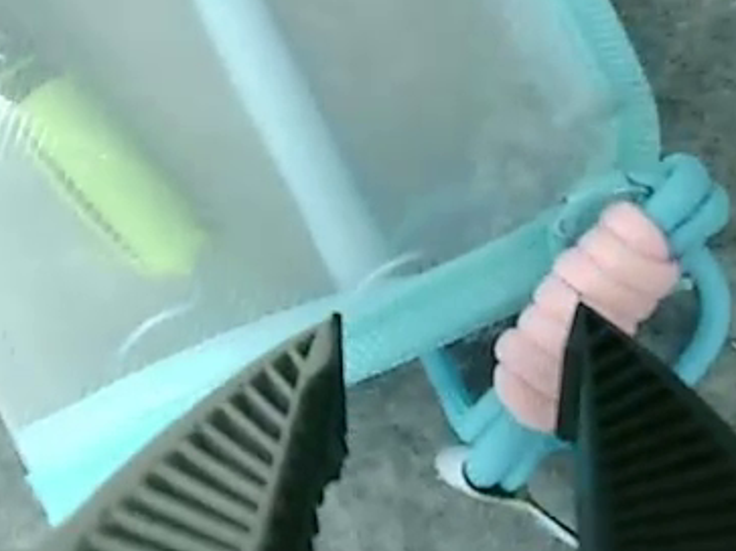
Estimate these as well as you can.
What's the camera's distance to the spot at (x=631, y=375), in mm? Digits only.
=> 108
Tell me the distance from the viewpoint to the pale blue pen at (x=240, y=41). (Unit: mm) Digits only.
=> 168
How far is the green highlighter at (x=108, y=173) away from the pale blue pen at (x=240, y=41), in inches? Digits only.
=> 1.3
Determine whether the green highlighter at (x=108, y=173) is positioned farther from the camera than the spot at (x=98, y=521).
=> yep
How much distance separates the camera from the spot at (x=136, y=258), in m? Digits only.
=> 0.171
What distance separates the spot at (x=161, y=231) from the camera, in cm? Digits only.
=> 17.0
